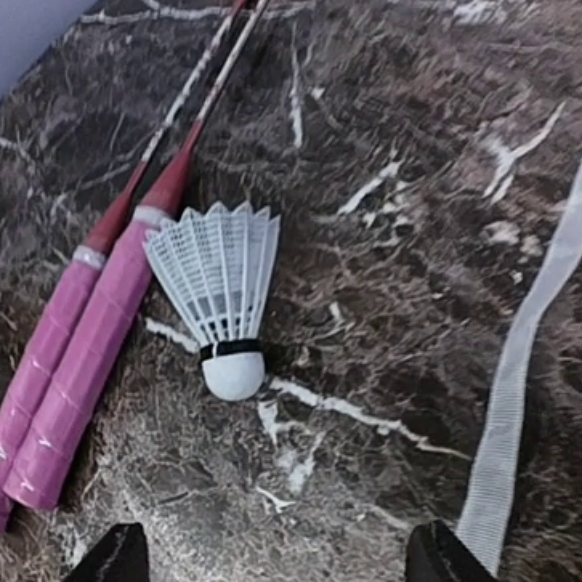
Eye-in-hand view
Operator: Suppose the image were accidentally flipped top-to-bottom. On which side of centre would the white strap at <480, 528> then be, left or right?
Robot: right
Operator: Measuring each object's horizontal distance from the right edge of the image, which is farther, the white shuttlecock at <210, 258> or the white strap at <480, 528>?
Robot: the white shuttlecock
